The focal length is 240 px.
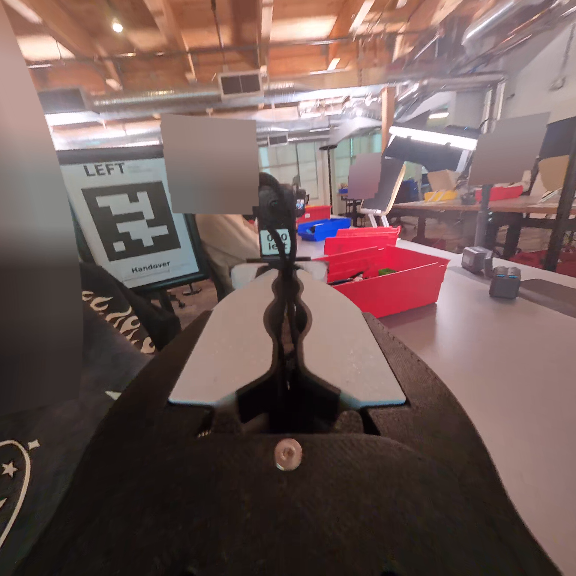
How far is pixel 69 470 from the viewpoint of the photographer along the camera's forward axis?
0.660 ft

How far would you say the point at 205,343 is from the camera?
0.266ft

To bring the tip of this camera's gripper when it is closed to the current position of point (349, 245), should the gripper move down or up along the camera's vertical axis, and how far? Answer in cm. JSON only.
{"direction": "up", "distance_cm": 16.7}

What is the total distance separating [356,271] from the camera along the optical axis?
2.275 ft

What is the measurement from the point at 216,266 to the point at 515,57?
21.258 ft

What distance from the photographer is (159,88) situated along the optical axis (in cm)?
390.5

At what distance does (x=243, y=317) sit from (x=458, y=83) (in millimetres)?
6234

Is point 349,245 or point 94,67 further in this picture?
point 94,67

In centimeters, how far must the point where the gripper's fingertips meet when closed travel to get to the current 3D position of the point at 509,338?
47.0

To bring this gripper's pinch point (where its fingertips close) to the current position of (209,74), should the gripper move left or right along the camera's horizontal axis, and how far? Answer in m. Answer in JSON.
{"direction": "left", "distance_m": 1.419}

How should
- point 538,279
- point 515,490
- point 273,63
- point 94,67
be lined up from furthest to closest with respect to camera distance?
point 273,63 > point 94,67 > point 538,279 > point 515,490

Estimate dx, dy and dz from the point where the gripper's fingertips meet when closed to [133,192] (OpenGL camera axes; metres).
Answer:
(-0.336, 0.199, -0.380)

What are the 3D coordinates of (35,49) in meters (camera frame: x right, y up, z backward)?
(-3.431, 3.244, -3.285)

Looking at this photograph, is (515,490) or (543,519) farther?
(515,490)

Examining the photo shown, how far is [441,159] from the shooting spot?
762 mm

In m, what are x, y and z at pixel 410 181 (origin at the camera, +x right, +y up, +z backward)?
(2.360, 2.053, -4.666)

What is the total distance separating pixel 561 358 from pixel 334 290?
46.6cm

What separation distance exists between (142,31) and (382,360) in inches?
216.24

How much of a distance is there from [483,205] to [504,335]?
0.608 metres

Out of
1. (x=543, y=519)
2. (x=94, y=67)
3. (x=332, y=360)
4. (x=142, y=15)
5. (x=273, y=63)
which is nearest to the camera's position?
(x=332, y=360)

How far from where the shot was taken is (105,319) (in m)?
0.302

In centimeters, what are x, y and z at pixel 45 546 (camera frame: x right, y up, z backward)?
(-4.1, -4.4, -4.1)

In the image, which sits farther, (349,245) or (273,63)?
(273,63)

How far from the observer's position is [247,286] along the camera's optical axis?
0.111 metres

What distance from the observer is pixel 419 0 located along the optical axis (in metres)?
3.589

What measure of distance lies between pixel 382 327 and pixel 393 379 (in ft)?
0.074

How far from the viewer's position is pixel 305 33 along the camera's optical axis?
3984mm
